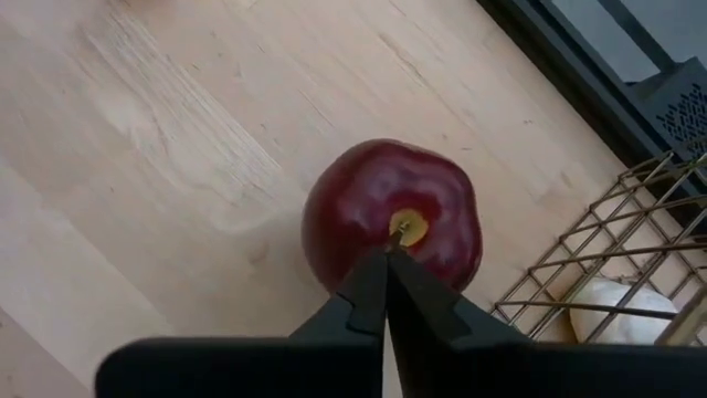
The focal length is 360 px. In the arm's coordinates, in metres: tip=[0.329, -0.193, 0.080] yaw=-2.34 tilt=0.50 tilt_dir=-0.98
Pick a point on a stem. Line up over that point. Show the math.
Stem: pixel (408, 230)
Where the gripper would land: (357, 255)
Offset right in the picture ≈ 0.007 m
Offset up in the picture ≈ 0.010 m
Picture right, in the arm's axes = (cos(yaw), sin(yaw)) = (cos(-2.34), sin(-2.34)) = (-0.696, -0.718)
Picture up, in the arm's axes = (-sin(yaw), cos(yaw)) = (0.718, -0.696)
Move = offset right × picture right + offset up × picture up = 0.007 × (-0.696, -0.718) + 0.010 × (0.718, -0.696) = (0.002, -0.012) m
New position = tip + move = (0.329, -0.193) + (0.002, -0.012) = (0.331, -0.205) m
Length of the move = √(0.002² + (-0.012)²) = 0.012 m
Lined up before moving (within 0.02 m)? 0.012 < 0.02, so yes
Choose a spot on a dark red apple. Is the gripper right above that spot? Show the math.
Dark red apple: pixel (376, 205)
Where the gripper would land: (357, 255)
Offset right in the picture ≈ -0.003 m
Offset up in the picture ≈ 0.018 m
Picture right, in the arm's axes = (cos(yaw), sin(yaw)) = (cos(-2.34), sin(-2.34)) = (-0.696, -0.718)
Picture up, in the arm's axes = (-sin(yaw), cos(yaw)) = (0.718, -0.696)
Move = offset right × picture right + offset up × picture up = -0.003 × (-0.696, -0.718) + 0.018 × (0.718, -0.696) = (0.015, -0.010) m
New position = tip + move = (0.329, -0.193) + (0.015, -0.010) = (0.344, -0.203) m
Length of the move = √(0.015² + (-0.010)²) = 0.018 m
Lined up (within 0.02 m)? 0.018 < 0.02, so yes
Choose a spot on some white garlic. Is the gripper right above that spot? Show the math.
White garlic: pixel (603, 295)
Where the gripper would land: (357, 255)
Offset right in the picture ≈ 0.129 m
Offset up in the picture ≈ -0.021 m
Picture right, in the arm's axes = (cos(yaw), sin(yaw)) = (cos(-2.34), sin(-2.34)) = (-0.696, -0.718)
Picture up, in the arm's axes = (-sin(yaw), cos(yaw)) = (0.718, -0.696)
Move = offset right × picture right + offset up × picture up = 0.129 × (-0.696, -0.718) + (-0.021) × (0.718, -0.696) = (-0.105, -0.078) m
New position = tip + move = (0.329, -0.193) + (-0.105, -0.078) = (0.224, -0.271) m
Length of the move = √((-0.105)² + (-0.078)²) = 0.131 m
Lined up (within 0.02 m)? 0.131 ≥ 0.02, so no
